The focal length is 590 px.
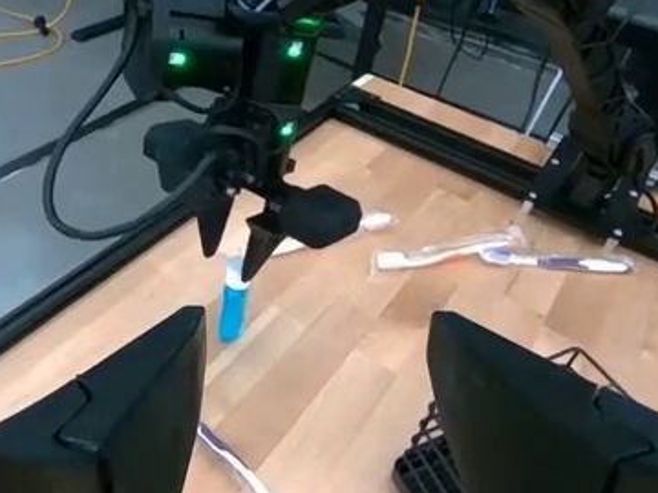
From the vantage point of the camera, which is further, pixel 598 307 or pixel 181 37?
pixel 598 307

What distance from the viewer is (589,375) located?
61.9 centimetres

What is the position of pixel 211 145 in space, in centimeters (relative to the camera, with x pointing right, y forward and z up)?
(-8.3, 40.5, 7.1)

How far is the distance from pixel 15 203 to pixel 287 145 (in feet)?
5.84

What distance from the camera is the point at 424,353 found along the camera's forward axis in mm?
601

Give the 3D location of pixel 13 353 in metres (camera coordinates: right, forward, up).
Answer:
(-0.283, 0.503, -0.096)

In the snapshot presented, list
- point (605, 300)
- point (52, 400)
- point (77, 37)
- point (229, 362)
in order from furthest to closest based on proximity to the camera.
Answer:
point (77, 37), point (605, 300), point (229, 362), point (52, 400)

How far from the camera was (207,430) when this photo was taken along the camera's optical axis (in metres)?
0.48

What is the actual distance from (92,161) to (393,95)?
149.3cm

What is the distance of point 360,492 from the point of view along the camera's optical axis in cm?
48.1

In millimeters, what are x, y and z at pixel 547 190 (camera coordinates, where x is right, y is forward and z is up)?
(282, 808, 74)

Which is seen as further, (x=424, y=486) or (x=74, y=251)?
(x=74, y=251)

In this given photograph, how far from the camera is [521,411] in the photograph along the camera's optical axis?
3.07 inches

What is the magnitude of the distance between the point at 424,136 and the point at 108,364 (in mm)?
850

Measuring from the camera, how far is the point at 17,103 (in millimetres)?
2308

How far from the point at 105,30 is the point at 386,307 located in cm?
283.3

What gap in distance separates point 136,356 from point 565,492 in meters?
0.06

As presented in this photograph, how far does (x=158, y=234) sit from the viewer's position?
0.64 meters

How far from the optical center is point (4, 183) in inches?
76.49

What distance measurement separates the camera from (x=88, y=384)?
7.1 centimetres

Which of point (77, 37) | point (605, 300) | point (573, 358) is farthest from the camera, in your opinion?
point (77, 37)

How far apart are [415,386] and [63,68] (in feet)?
8.40

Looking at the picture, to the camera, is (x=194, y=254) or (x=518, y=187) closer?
(x=194, y=254)
